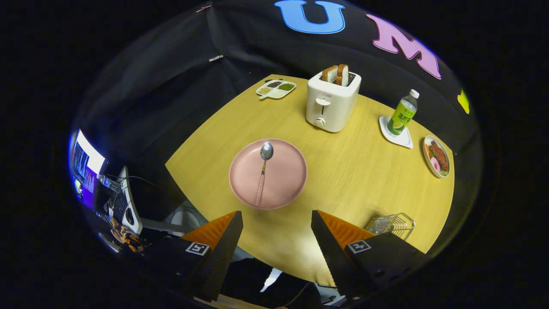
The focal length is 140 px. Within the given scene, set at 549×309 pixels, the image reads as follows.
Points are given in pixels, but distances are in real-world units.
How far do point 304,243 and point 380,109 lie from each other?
628mm

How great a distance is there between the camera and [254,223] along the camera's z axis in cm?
29.9

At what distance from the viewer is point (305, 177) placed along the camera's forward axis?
326 millimetres

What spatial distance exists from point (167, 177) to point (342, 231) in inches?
47.42

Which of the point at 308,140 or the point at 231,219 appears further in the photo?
the point at 308,140

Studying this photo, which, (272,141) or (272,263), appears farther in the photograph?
(272,141)

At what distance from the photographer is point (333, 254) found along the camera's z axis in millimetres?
77

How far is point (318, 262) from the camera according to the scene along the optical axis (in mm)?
227

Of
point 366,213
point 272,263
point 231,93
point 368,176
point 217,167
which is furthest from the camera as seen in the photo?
point 231,93

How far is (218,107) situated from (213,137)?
0.647 meters

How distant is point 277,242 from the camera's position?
0.268m

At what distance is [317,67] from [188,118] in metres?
0.895

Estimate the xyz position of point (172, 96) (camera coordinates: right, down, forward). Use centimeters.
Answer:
(-66.4, -46.1, 60.3)

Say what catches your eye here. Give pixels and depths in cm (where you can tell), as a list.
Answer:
- wire cutlery holder [392, 225]
- white toaster [333, 101]: 30.2 cm
- divided snack dish [275, 89]: 58.7 cm
- food plate [437, 156]
- pink plate [288, 180]: 34.3 cm
- green bottle [402, 115]

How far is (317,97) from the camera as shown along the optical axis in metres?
0.320

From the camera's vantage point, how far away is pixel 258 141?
39.8cm

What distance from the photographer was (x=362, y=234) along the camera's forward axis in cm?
8.2

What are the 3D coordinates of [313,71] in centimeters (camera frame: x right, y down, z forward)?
(19.2, -55.6, 60.9)
